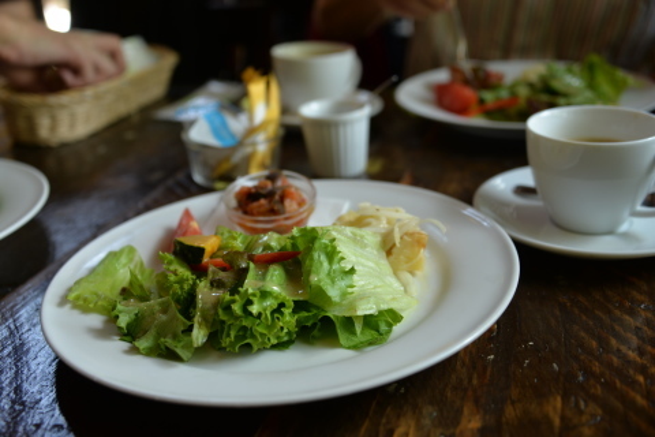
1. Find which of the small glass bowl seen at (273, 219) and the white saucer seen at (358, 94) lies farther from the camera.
white saucer
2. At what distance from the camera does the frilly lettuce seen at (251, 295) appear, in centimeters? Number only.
47
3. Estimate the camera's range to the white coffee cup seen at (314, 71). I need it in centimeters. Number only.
83
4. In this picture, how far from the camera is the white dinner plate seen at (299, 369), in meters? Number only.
0.46
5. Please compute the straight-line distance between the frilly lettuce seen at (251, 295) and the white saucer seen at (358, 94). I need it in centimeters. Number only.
35
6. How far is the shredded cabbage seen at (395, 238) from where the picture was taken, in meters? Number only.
0.54
